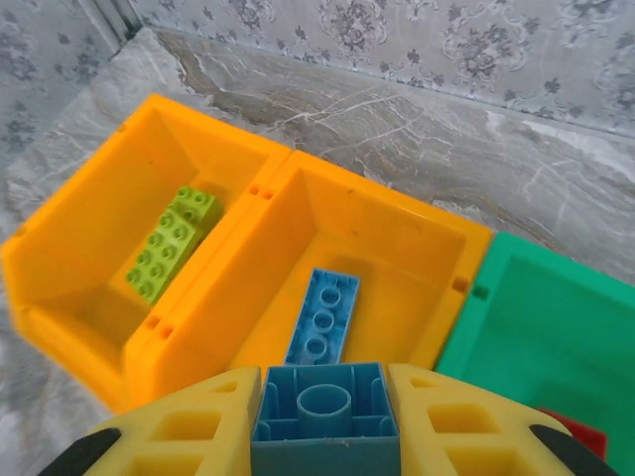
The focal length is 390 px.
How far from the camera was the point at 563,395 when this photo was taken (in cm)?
21.7

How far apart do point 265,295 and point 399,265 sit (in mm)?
91

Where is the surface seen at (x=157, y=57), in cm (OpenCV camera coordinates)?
(-17.6, -19.8, 41.9)

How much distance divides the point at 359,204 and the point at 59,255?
7.74 inches

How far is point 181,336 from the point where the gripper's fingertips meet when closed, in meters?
0.120

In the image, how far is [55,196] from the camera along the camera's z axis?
0.239 meters

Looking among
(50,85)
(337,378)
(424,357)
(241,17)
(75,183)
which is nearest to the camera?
(337,378)

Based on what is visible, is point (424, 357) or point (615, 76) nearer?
point (424, 357)

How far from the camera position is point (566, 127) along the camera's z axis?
1.006 ft

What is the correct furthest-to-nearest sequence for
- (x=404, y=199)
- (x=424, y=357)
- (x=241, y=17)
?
(x=241, y=17), (x=404, y=199), (x=424, y=357)

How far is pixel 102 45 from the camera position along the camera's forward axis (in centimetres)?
48.0

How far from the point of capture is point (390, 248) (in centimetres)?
24.4

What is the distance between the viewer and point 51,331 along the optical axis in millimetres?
236

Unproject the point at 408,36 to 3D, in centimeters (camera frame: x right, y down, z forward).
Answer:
(7.6, -17.3, 32.9)

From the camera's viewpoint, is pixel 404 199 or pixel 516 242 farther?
pixel 404 199

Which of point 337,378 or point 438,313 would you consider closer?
point 337,378

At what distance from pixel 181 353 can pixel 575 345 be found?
21.0cm

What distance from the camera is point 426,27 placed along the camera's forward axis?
0.314m

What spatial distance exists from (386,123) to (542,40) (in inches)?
4.99

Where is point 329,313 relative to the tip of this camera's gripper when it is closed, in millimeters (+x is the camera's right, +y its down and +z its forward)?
(6, 10, 140)

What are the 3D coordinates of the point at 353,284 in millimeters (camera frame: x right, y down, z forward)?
(22, 29, 245)

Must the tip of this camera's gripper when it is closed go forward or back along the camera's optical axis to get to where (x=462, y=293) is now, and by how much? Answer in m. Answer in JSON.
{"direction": "forward", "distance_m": 0.085}

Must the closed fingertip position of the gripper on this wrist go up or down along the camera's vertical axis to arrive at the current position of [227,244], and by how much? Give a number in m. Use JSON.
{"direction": "up", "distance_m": 0.032}

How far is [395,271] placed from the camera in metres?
0.263

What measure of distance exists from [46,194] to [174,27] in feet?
0.824

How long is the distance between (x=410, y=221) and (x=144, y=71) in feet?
1.160

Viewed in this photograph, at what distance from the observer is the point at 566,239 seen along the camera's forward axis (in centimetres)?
26.4
